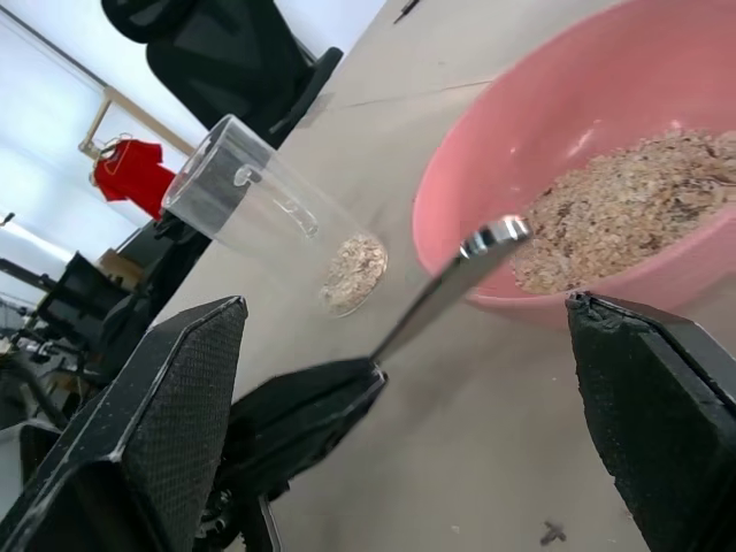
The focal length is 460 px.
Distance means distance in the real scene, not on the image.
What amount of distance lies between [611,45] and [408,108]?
0.231 metres

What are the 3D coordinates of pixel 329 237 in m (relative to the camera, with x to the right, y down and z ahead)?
(-0.023, -0.022, 0.270)

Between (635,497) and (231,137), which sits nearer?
(635,497)

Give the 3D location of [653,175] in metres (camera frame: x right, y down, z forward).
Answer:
(0.107, -0.037, 0.168)

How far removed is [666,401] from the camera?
65 mm

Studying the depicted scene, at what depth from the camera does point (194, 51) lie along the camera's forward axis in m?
1.091

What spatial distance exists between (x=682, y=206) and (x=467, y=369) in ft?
0.332

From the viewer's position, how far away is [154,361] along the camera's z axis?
67 millimetres

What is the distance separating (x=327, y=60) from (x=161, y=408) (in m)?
0.975

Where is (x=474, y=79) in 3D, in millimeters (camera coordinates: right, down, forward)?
(79, -145, 337)

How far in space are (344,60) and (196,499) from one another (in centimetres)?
66.1

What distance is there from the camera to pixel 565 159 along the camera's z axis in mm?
202

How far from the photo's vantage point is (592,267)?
0.167 metres

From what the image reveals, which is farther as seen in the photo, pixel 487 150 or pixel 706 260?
pixel 487 150

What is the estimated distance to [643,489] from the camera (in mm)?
71

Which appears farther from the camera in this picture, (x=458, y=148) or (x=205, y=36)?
(x=205, y=36)

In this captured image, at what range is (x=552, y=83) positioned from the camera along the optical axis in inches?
7.75

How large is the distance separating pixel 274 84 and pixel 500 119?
97.6cm

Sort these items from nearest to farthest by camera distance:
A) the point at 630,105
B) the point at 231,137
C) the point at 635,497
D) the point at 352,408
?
the point at 635,497
the point at 352,408
the point at 630,105
the point at 231,137

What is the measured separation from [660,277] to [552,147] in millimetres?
108

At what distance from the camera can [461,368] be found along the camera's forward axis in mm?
200

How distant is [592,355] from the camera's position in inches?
3.43

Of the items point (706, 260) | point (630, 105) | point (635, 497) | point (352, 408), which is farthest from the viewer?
point (630, 105)
